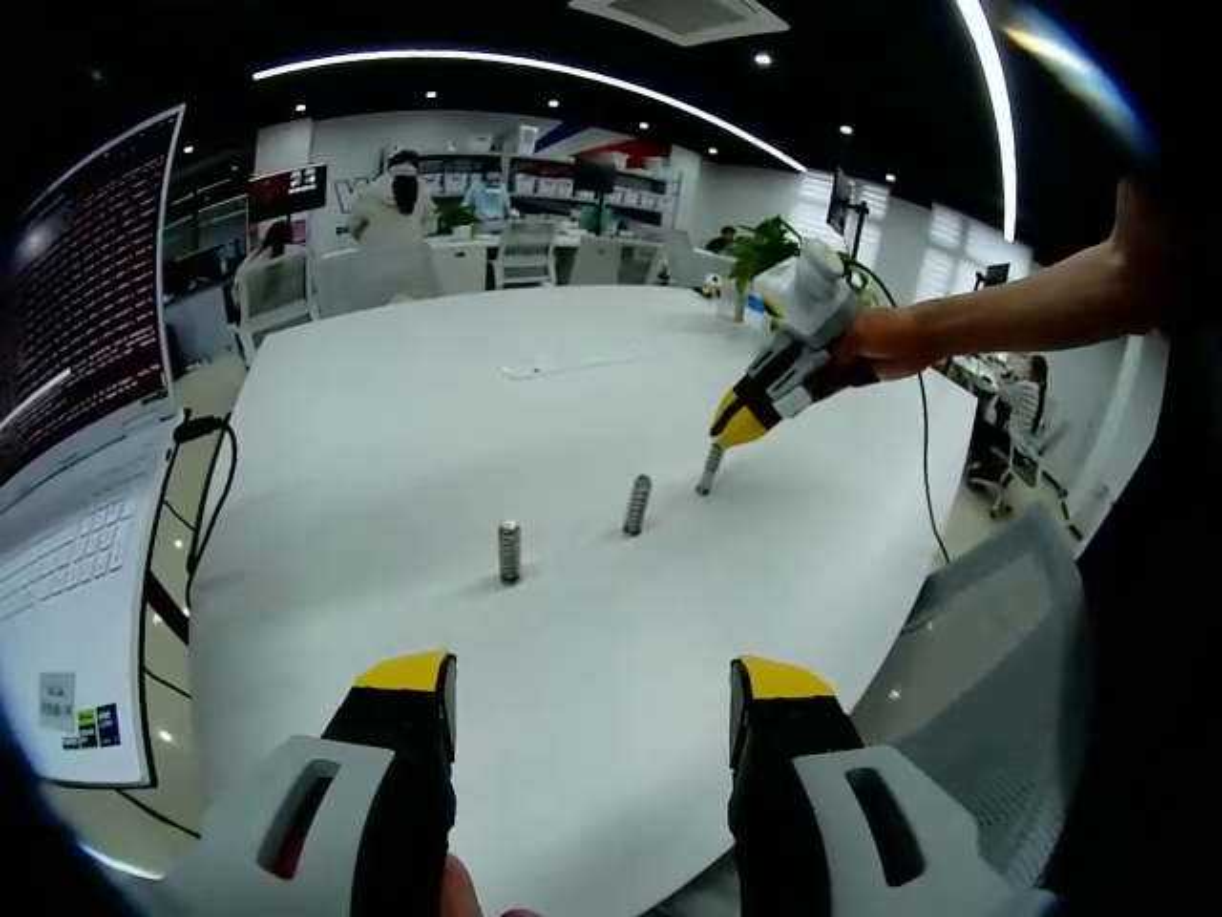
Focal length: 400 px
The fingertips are 13.4 cm off the tabletop.
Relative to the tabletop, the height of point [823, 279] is 23.9 cm.
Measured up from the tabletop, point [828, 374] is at 16.2 cm.
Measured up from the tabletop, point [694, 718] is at 0.0 cm.
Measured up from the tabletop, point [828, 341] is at 18.9 cm.
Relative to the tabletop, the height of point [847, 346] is 19.1 cm.
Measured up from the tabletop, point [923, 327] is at 23.5 cm.
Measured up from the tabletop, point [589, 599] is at 0.0 cm.
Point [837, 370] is 16.8 cm above the tabletop.
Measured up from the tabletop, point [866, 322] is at 21.7 cm.
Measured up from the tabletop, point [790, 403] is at 13.0 cm.
